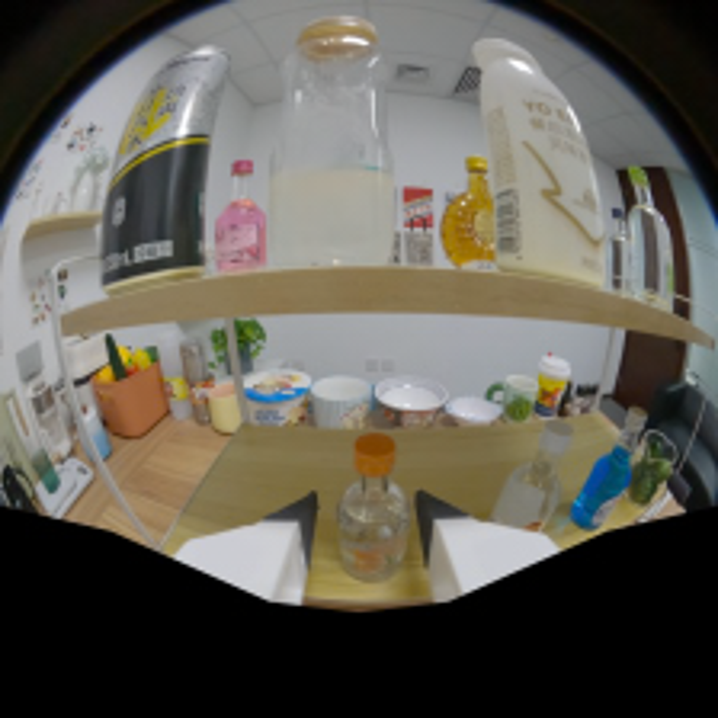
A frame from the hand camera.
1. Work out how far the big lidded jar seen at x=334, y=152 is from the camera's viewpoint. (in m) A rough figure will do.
The distance between the lens and the big lidded jar seen at x=334, y=152 is 0.07 m.
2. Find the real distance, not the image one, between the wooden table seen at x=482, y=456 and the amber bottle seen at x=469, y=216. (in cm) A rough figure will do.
The 3D distance between the wooden table seen at x=482, y=456 and the amber bottle seen at x=469, y=216 comes to 21 cm.
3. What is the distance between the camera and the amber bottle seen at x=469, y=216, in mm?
The amber bottle seen at x=469, y=216 lies at roughly 169 mm from the camera.
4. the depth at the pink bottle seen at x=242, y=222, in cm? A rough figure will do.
From where the picture was taken, the pink bottle seen at x=242, y=222 is about 17 cm away.
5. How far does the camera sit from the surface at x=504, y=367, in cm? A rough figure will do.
From the viewpoint of this photo, the surface at x=504, y=367 is 200 cm away.
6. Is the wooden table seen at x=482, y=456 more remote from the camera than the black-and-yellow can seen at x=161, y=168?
Yes
